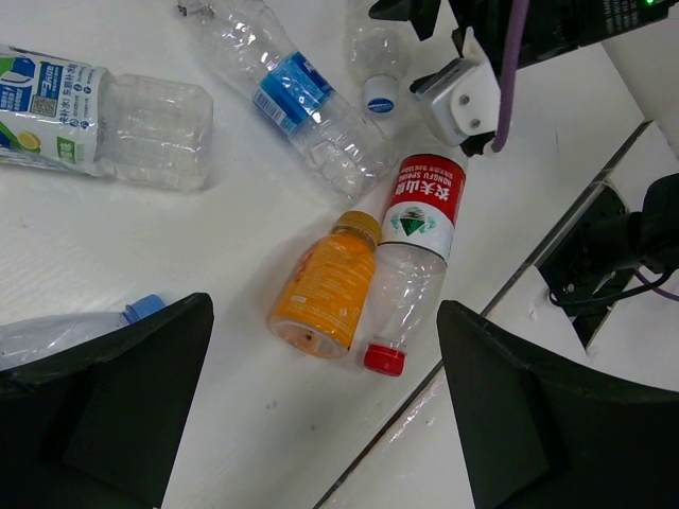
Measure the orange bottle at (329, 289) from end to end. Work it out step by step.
Real size ≈ 12.3 cm
Opposite edges: (300, 349), (367, 215)
Size in the image = √((367 - 300)² + (349 - 215)²) = 150 px
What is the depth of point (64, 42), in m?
0.307
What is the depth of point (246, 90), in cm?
33.4
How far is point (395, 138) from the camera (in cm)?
42.6
